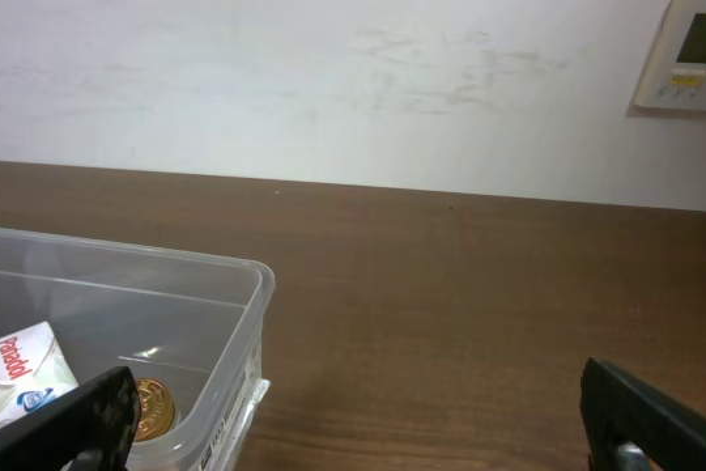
Q: How far left/right must the TCP travel to sit in line with the container at (x=153, y=309)? Measure in centimeters. Answer in JSON. Positive means right.
A: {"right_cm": -12.8}
Q: Advance the TCP 24 centimetres along its approach direction: would it remain short of the container at (x=153, y=309)? Answer in JSON.
A: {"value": false}
